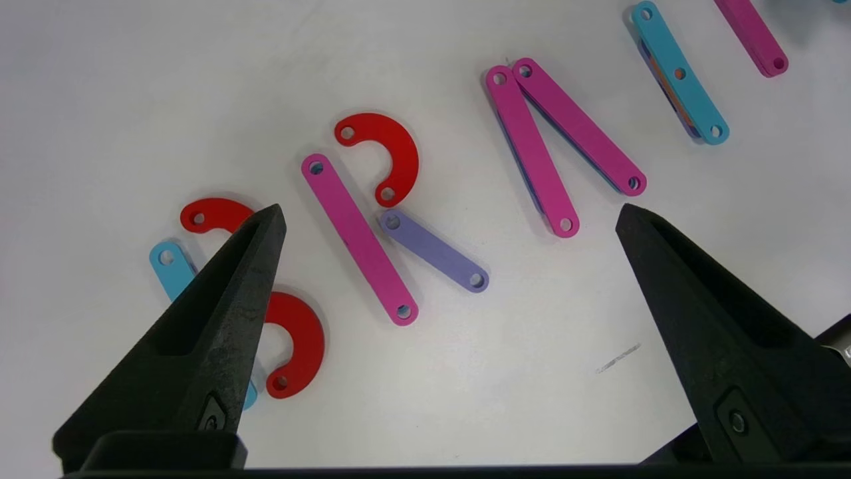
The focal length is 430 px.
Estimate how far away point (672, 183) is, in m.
0.321
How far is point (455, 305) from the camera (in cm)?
30.3
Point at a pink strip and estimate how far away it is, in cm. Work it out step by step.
Position in the image: (356, 233)
Opposite edges: (309, 156), (409, 322)
Span in the image = √((409 - 309)² + (322 - 156)²) = 194 px
Actual span ≈ 13.1 cm
Distance from the camera = focal length · actual span / span in the image = 430 · 13.1 / 194 = 29.0 cm
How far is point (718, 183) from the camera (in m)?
0.325
